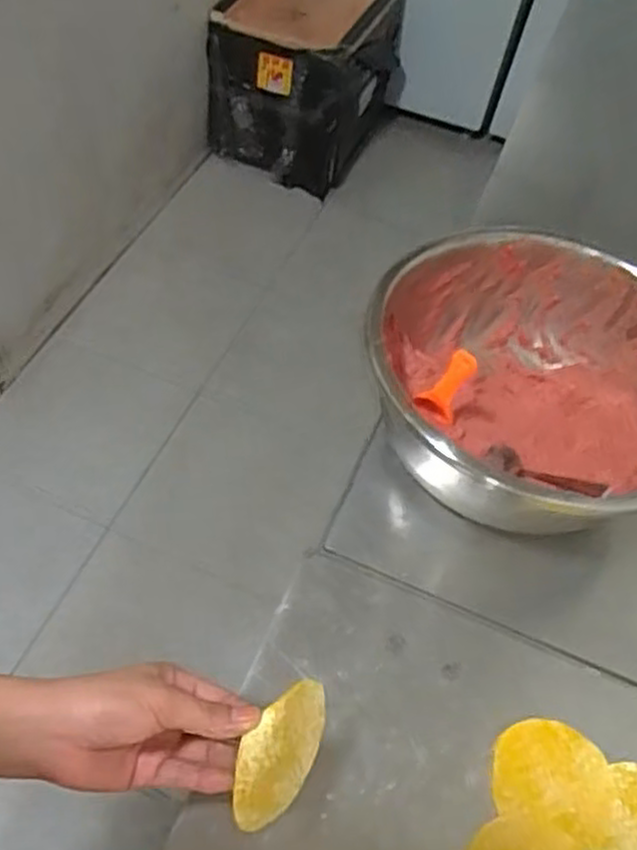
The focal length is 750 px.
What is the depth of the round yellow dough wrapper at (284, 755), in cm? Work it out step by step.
Opposite edges: (313, 679), (238, 829)
True span ≈ 9.7 cm
Apparent span = sqrt((313 - 238)^2 + (829 - 679)^2) = 168 px
Depth = focal length * true span / apparent span = 750 * 9.7 / 168 = 43.3 cm
